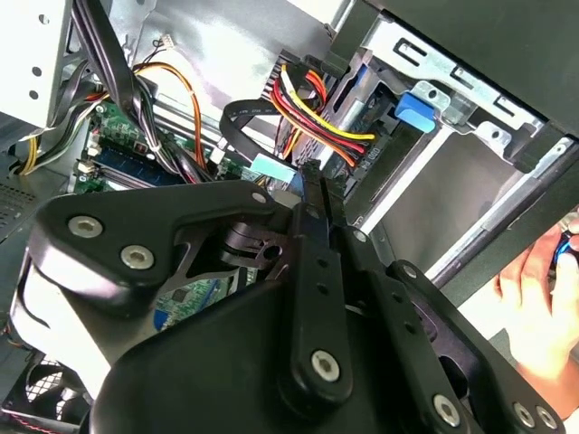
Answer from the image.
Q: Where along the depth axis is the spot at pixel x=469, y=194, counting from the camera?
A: That's 0.210 m.
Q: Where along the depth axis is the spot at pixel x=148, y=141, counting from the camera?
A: That's 0.235 m.
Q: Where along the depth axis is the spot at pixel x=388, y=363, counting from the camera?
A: That's 0.077 m.
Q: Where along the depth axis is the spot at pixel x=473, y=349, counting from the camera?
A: That's 0.095 m.
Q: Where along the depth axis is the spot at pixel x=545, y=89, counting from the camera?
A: That's 0.129 m.
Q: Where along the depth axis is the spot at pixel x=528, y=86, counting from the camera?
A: That's 0.129 m.
